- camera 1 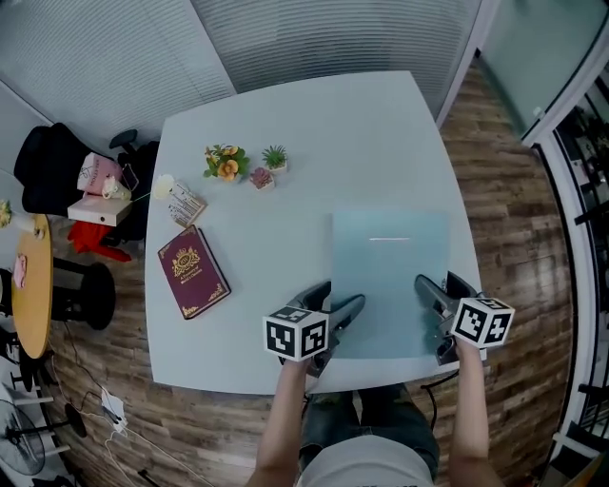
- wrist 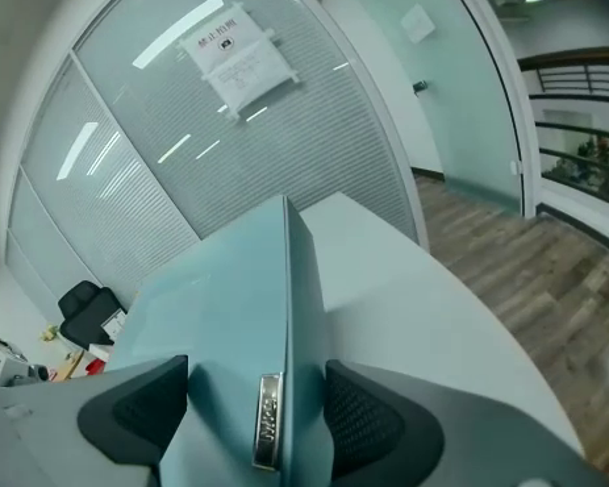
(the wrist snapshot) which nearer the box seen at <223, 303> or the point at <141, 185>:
the box seen at <223, 303>
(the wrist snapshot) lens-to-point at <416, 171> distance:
242 cm
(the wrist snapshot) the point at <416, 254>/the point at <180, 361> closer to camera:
the point at <180, 361>
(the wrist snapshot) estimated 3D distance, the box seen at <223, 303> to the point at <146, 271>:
141 cm
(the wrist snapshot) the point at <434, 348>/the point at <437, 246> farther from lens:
the point at <437, 246>
